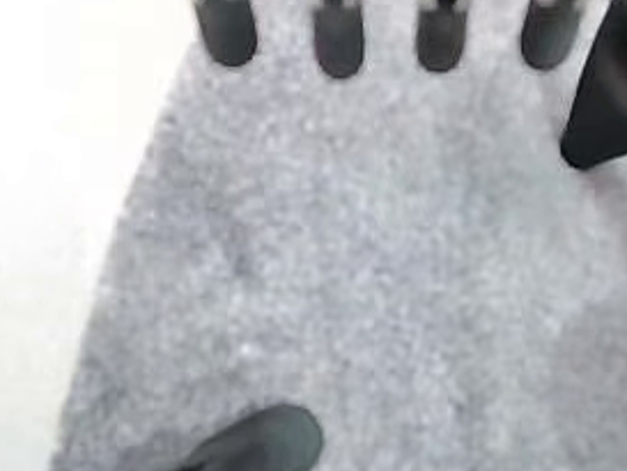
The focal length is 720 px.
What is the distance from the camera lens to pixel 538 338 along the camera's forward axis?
2.131 feet

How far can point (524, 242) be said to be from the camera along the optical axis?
0.676m

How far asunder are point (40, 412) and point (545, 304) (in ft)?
1.493

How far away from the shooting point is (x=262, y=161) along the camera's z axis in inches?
27.20

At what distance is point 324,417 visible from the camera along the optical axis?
2.060 feet

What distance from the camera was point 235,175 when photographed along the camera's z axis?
0.686 metres

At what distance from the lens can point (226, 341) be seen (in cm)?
64.4

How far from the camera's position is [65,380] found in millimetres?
638

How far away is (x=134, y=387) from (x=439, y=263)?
29.1 cm

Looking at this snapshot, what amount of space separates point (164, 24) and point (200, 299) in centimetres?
28.2

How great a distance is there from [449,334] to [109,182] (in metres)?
0.342

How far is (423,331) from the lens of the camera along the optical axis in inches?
25.54

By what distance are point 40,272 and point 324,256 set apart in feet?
0.818

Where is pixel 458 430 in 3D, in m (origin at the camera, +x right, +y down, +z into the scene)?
(0.128, 0.173, 0.624)

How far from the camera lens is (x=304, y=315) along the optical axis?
0.651 meters

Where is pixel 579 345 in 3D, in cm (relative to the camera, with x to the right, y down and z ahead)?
(24.9, 10.4, 64.9)

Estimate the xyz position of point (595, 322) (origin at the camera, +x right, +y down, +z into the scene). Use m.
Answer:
(0.268, 0.083, 0.656)

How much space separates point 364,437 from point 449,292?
5.98 inches
